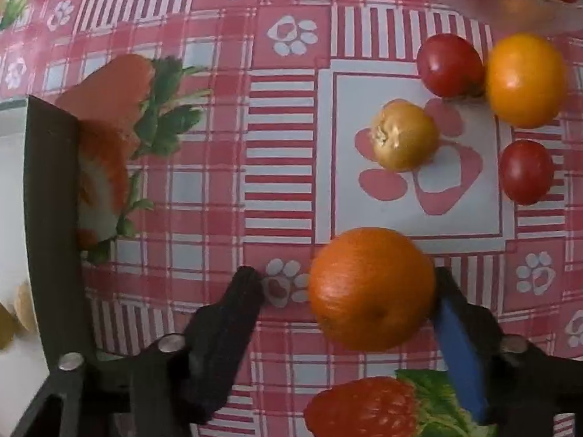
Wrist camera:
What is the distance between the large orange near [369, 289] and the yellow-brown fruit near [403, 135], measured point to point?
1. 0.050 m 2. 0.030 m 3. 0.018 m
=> 1. 0.050 m
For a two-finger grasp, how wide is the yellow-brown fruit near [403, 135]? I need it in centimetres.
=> 2.3 cm.
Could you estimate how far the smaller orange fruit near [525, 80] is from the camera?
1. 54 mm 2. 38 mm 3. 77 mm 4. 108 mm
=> 4. 108 mm
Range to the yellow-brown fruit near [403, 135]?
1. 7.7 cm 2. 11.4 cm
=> 2. 11.4 cm
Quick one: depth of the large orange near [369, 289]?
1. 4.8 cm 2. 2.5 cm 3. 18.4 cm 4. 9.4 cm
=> 4. 9.4 cm
